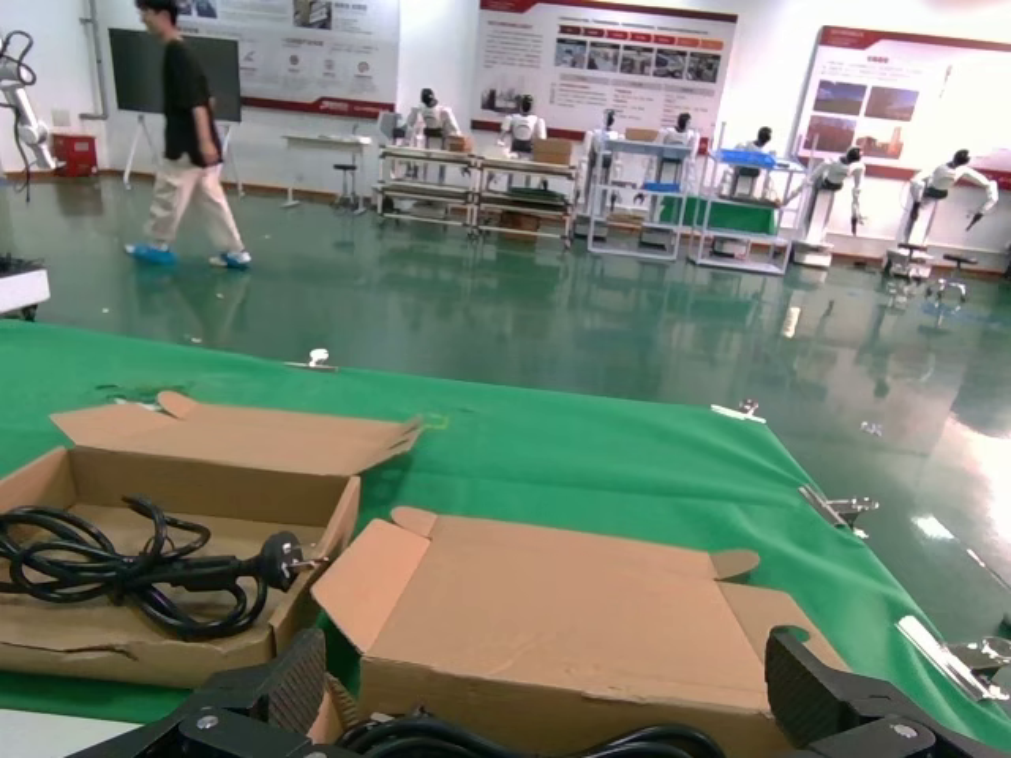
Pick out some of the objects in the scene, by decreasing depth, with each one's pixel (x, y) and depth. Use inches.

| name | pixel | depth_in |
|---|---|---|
| metal rack | [452, 206] | 256.0 |
| white table | [354, 146] | 255.7 |
| metal rack | [703, 255] | 255.1 |
| wall poster | [335, 57] | 247.2 |
| white humanoid robot | [910, 259] | 245.8 |
| wall poster | [578, 60] | 245.6 |
| red box | [76, 153] | 242.1 |
| metal rack | [561, 210] | 241.6 |
| green tablecloth | [724, 215] | 241.5 |
| white humanoid robot | [820, 187] | 238.1 |
| black display board | [136, 57] | 236.6 |
| wall poster | [909, 101] | 235.2 |
| green tablecloth | [695, 477] | 26.5 |
| metal clip | [842, 512] | 25.8 |
| open cardboard box | [248, 476] | 20.0 |
| metal clip | [973, 667] | 17.9 |
| black power cable | [52, 555] | 17.5 |
| open cardboard box | [534, 640] | 14.7 |

